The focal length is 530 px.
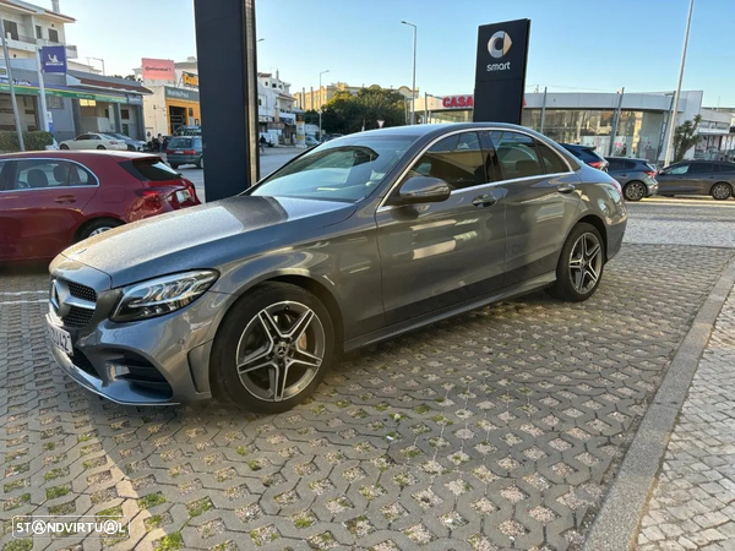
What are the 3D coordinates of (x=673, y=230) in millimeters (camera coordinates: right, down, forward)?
(6066, -887, 10461)

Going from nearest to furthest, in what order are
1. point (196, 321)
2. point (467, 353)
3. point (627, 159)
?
point (196, 321)
point (467, 353)
point (627, 159)

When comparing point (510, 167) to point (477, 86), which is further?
point (477, 86)

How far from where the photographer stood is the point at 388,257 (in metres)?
3.51

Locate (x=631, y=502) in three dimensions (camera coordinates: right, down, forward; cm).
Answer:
(120, 103, 239)

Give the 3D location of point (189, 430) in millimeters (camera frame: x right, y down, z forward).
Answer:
(-1032, 898, 3053)

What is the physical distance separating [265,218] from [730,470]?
9.55 ft

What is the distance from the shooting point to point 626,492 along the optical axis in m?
2.46

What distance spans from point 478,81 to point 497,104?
0.74m

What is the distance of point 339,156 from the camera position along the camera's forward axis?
4.27 meters

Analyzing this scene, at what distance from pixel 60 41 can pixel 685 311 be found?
2893 inches

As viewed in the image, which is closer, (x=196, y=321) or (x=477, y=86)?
(x=196, y=321)

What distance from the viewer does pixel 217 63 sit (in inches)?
270

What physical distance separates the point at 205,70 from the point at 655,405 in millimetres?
6417

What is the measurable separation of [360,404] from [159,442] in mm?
1188

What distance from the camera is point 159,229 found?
3393mm

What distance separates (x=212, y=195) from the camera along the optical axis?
7191 mm

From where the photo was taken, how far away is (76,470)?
2.69 m

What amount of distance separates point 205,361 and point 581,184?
12.9 feet

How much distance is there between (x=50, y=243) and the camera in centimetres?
647

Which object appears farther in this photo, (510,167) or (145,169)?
(145,169)

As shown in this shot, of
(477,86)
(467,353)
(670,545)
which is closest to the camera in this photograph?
(670,545)

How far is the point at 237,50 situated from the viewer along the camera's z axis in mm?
6746
